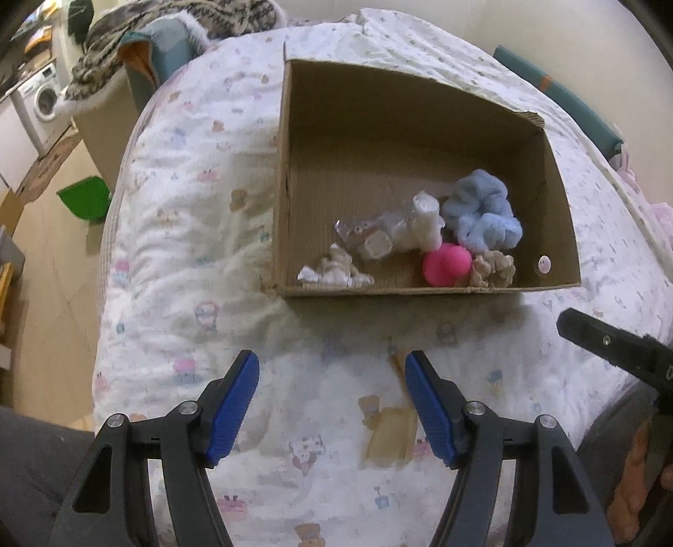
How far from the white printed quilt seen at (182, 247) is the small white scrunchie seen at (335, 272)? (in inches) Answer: 6.0
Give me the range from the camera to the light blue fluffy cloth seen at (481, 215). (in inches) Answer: 9.6
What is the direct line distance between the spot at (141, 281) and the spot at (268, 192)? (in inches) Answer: 6.4
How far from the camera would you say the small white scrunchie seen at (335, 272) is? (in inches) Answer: 8.3
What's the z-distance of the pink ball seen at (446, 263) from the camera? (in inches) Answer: 9.1
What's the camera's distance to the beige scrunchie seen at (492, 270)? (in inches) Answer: 8.6
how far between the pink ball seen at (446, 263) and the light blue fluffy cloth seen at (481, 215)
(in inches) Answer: 2.8
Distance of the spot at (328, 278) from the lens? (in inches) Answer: 8.2
